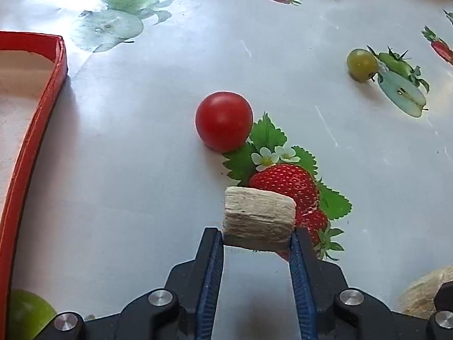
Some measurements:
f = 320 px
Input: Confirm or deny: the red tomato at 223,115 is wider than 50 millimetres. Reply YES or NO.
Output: NO
